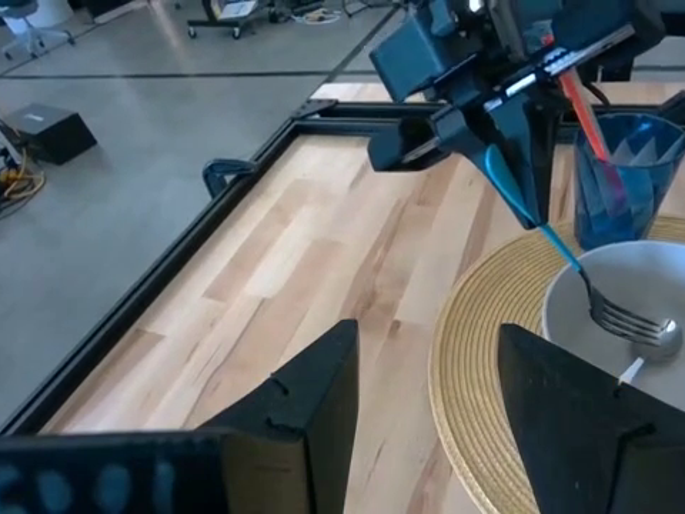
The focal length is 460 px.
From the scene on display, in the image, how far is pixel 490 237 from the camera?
486 mm

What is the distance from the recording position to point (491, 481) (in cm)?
30.7

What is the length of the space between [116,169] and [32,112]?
2.616 ft

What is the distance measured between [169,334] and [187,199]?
1979 millimetres

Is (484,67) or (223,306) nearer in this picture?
(484,67)

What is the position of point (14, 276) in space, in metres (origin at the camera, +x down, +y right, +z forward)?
(0.086, -1.427, 2.172)

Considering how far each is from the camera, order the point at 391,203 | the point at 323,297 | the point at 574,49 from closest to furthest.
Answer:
1. the point at 574,49
2. the point at 323,297
3. the point at 391,203

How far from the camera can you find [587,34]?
232 millimetres

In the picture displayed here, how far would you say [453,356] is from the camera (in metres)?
0.386

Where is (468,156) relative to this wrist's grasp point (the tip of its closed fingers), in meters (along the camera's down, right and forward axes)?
(-0.085, 0.060, 0.184)

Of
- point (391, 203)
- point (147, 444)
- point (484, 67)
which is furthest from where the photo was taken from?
point (391, 203)

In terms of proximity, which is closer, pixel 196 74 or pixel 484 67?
pixel 484 67

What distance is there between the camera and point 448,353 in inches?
15.32

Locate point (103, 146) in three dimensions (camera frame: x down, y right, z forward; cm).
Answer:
(-67.4, -144.4, 297.2)

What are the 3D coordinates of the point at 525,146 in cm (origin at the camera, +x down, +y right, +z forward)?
(-6.8, 11.3, 27.4)

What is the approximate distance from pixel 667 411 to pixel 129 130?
3.423 m

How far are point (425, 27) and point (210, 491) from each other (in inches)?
9.95

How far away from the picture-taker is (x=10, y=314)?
198.7 cm

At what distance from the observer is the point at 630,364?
0.336m

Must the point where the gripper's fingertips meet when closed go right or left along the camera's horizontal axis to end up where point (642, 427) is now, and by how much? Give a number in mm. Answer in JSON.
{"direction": "right", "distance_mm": 18}

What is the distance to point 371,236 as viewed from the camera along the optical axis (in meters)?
0.532

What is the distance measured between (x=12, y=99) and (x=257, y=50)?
6.197 ft

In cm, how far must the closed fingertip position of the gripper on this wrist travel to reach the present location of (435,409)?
27.3

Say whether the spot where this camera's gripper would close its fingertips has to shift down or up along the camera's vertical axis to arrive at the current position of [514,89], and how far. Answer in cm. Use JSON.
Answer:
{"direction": "up", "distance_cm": 11.9}

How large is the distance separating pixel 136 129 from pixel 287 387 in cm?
337.1

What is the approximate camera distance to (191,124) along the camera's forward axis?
2953 mm

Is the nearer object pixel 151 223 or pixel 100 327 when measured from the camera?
pixel 100 327
